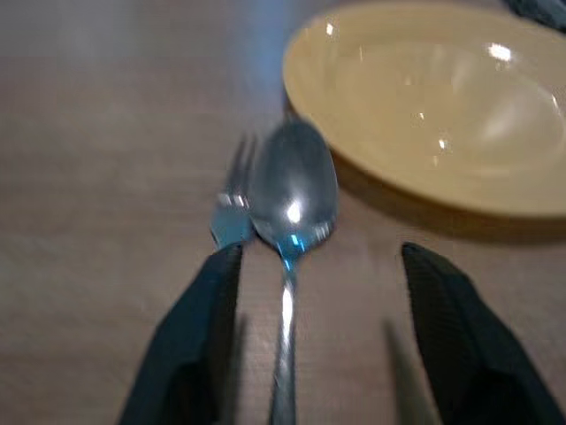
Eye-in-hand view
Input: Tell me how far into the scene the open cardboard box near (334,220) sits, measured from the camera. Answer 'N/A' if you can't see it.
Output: N/A
Input: Range to the surface at (90,354)?
Output: Approximately 10.5 cm.
Input: What's the distance to the surface at (388,385) from the camera position?
Output: Close to 10.2 cm.
Input: Do you see a spoon anywhere?
Output: Yes.
